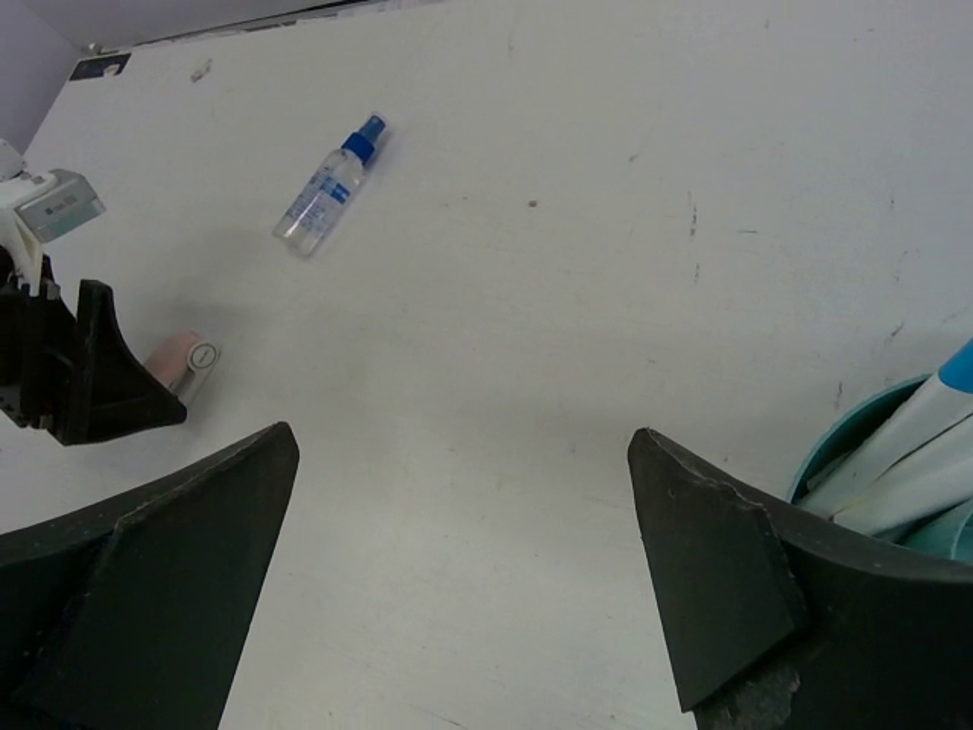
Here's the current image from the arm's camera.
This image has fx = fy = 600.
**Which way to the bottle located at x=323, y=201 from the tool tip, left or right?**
left

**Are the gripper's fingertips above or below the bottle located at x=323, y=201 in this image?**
below

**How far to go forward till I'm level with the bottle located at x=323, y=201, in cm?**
32 cm

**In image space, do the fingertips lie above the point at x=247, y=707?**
yes

